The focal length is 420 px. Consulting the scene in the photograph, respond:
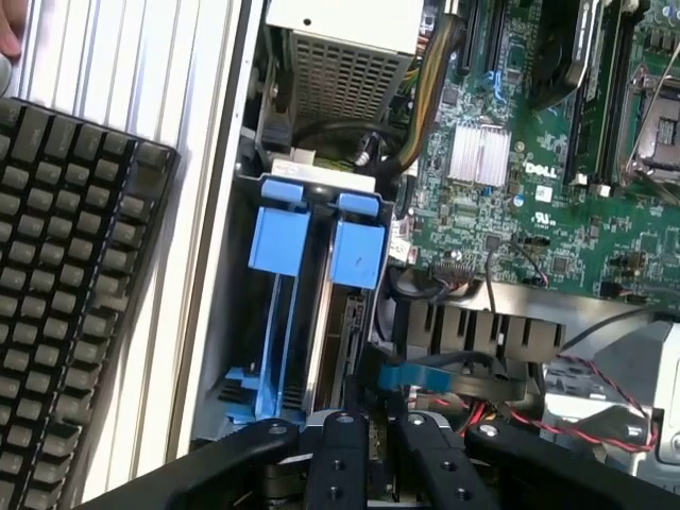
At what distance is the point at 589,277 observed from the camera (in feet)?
1.101

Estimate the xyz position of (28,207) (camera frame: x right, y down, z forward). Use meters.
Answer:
(-0.218, -0.036, 0.290)

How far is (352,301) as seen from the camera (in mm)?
185

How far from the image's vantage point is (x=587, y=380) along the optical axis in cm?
28.6

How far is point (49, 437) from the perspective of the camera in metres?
0.289

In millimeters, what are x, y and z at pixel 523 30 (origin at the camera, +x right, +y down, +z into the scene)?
(147, -183, 330)

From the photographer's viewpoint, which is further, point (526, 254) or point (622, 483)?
point (526, 254)

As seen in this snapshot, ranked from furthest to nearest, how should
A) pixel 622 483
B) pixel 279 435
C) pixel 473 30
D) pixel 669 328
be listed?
pixel 473 30
pixel 669 328
pixel 279 435
pixel 622 483

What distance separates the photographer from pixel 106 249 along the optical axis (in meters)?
0.293

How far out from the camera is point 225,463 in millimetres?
86

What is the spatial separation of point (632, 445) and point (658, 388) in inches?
3.66

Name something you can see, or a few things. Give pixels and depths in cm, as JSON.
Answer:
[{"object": "black keyboard", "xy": [65, 266], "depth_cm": 28.7}, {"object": "disk", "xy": [346, 329], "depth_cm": 18.5}]

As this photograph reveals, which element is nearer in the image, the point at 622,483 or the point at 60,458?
the point at 622,483

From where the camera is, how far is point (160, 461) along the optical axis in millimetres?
326

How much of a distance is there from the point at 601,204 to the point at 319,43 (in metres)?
0.278

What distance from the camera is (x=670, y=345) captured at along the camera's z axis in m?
0.253

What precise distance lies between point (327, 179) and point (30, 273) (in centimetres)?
24.4

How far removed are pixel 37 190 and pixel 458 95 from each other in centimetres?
31.5
